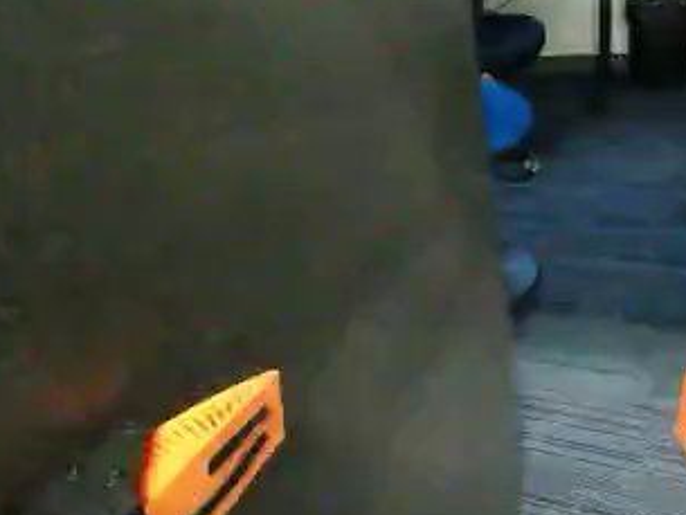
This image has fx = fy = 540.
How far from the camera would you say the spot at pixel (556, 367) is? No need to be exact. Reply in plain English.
Measured from the camera, the spot at pixel (556, 367) is 1.2 m away.
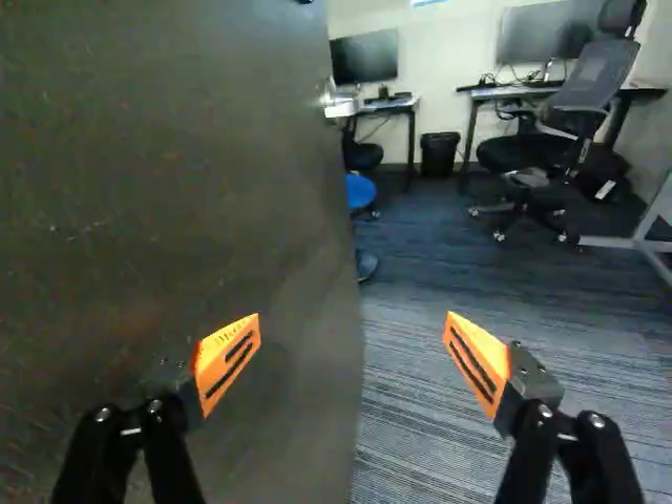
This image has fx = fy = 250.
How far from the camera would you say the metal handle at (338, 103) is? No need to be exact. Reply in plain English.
Measured from the camera, the metal handle at (338, 103) is 0.4 m away.
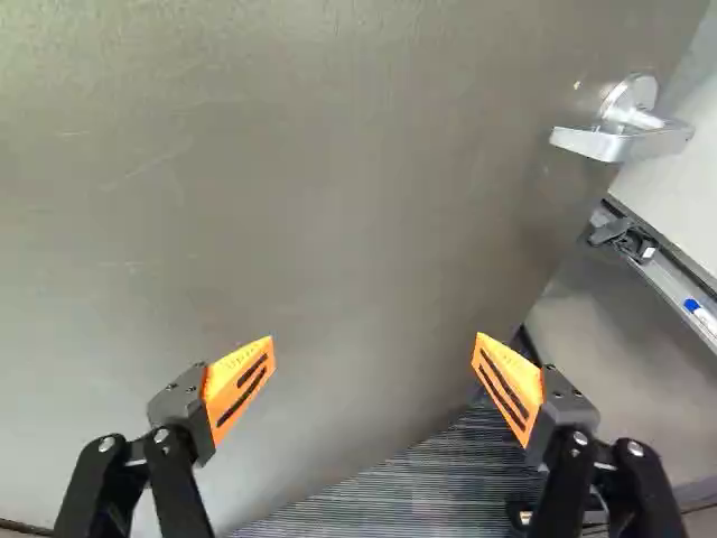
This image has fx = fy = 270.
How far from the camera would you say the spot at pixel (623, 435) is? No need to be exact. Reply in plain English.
Measured from the camera, the spot at pixel (623, 435) is 0.8 m away.
